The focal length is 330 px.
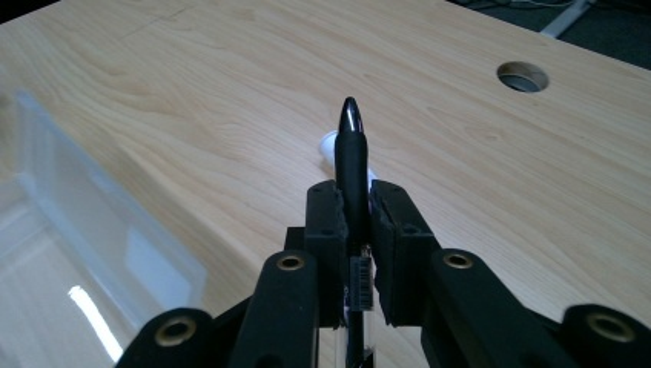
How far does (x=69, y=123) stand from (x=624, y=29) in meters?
2.070

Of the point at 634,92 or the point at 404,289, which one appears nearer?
the point at 404,289

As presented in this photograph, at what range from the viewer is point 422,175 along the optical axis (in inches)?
10.48

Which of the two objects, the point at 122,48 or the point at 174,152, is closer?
the point at 174,152

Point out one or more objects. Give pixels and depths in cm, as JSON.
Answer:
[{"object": "pen", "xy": [350, 161], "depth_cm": 9.6}]

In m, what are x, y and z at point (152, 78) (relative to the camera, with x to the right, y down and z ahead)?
(-0.179, -0.109, 0.346)

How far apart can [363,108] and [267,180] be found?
0.114m

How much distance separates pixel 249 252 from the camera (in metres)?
0.234

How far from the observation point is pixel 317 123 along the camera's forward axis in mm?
302

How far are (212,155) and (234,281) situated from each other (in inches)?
4.51

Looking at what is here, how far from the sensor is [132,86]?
340 mm

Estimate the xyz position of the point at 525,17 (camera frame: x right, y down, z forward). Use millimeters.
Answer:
(960, -795, 1582)

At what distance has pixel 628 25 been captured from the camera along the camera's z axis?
1510 millimetres

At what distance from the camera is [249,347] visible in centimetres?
4.9

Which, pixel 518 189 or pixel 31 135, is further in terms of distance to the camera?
pixel 31 135

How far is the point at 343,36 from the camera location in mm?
377

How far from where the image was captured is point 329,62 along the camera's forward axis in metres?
0.352

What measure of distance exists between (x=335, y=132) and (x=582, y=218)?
192 mm
